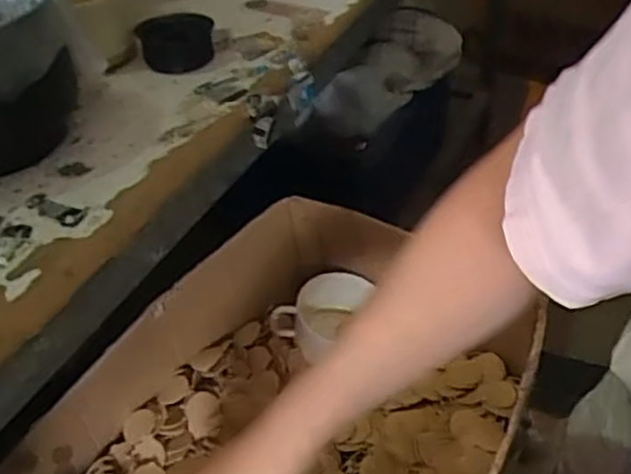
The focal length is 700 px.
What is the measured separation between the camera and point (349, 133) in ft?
4.49

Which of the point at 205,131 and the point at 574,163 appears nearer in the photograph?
the point at 574,163

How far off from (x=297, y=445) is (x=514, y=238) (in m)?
0.18

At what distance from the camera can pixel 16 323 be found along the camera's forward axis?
38.8 centimetres

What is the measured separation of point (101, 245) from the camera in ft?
1.46

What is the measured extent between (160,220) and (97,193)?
0.05 m

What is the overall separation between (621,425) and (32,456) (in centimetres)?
59.3

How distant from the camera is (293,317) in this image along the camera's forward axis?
27.79 inches

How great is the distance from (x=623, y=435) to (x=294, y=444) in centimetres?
50.2

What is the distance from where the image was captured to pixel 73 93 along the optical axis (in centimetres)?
56.8

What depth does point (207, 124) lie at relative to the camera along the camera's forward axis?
55.2 cm

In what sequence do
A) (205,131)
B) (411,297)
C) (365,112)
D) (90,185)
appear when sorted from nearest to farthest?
(411,297) → (90,185) → (205,131) → (365,112)

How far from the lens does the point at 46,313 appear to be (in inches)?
15.87

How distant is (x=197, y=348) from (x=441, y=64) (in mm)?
967

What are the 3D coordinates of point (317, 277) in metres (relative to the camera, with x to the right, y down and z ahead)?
(0.002, 0.041, 0.720)

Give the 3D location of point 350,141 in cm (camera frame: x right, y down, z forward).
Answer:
(6.9, -18.8, 137.3)

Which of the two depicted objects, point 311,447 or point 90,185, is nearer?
point 311,447

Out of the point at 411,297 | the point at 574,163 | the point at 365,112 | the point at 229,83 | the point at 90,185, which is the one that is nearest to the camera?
the point at 574,163

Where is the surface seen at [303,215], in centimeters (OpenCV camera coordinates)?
(-1.1, -2.1, 69.3)

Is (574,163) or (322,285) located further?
(322,285)

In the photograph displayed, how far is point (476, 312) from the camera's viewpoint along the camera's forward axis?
402 mm

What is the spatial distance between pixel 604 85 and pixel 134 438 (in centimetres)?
48.6

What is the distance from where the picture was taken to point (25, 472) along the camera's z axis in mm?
529
